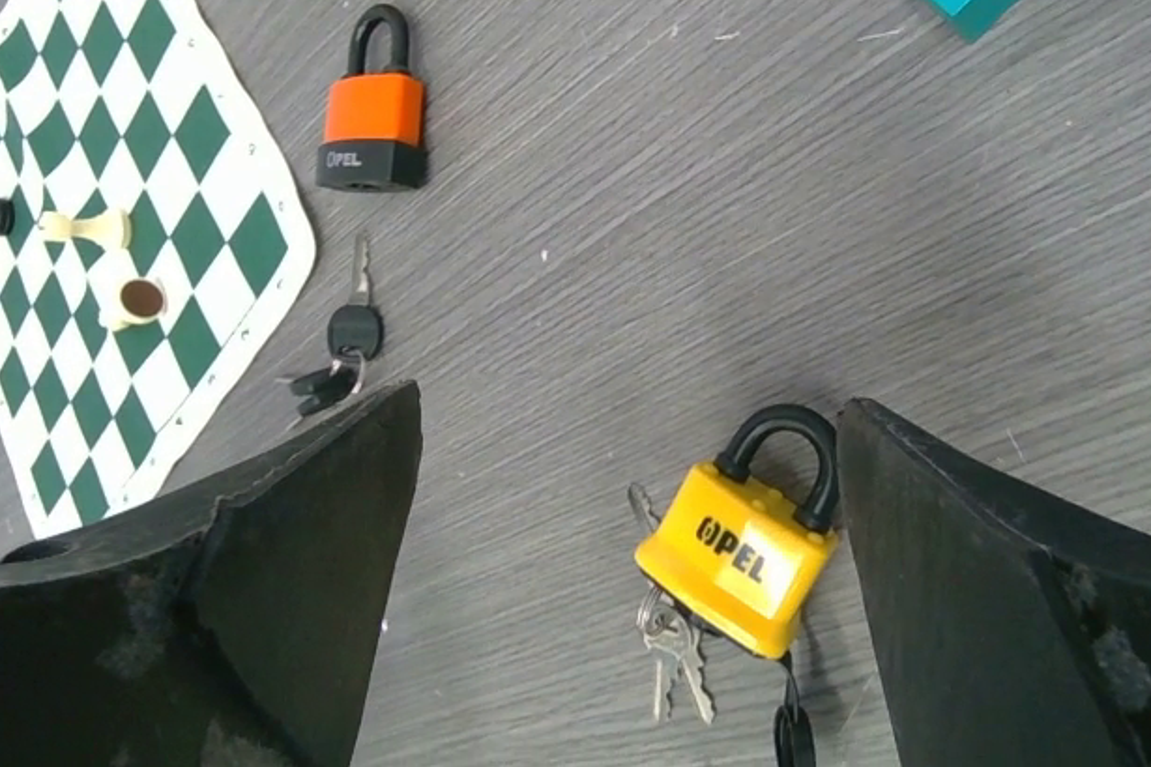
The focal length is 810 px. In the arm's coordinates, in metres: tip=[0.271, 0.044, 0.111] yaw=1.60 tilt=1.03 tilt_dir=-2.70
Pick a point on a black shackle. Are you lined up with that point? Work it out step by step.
Black shackle: pixel (783, 418)
Going straight down, the gripper lands at: (823, 386)
Gap right in the picture ≈ -0.006 m
Gap up in the picture ≈ -0.008 m
Picture right, in the arm's axes = (cos(yaw), sin(yaw)) = (cos(1.60), sin(1.60)) = (-0.029, 1.000)
Picture up, in the arm's axes = (-sin(yaw), cos(yaw)) = (-1.000, -0.029)
Move = gap right × picture right + gap up × picture up = -0.006 × (-0.029, 1.000) + (-0.008) × (-1.000, -0.029) = (0.008, -0.006) m
New position = tip + move = (0.271, 0.044) + (0.008, -0.006) = (0.279, 0.038) m
Distance to move = √(0.008² + (-0.006)²) = 0.010 m
Lined up (within 0.02 m)? 0.010 < 0.02, so yes
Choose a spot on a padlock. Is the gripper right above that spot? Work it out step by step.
Padlock: pixel (371, 152)
Going straight down, the gripper lands at: (823, 386)
Gap right in the picture ≈ -0.163 m
Gap up in the picture ≈ 0.083 m
Picture right, in the arm's axes = (cos(yaw), sin(yaw)) = (cos(1.60), sin(1.60)) = (-0.029, 1.000)
Picture up, in the arm's axes = (-sin(yaw), cos(yaw)) = (-1.000, -0.029)
Move = gap right × picture right + gap up × picture up = -0.163 × (-0.029, 1.000) + 0.083 × (-1.000, -0.029) = (-0.078, -0.165) m
New position = tip + move = (0.271, 0.044) + (-0.078, -0.165) = (0.193, -0.121) m
Distance to move = √((-0.078)² + (-0.165)²) = 0.183 m
Lined up (within 0.02 m)? 0.183 ≥ 0.02, so no
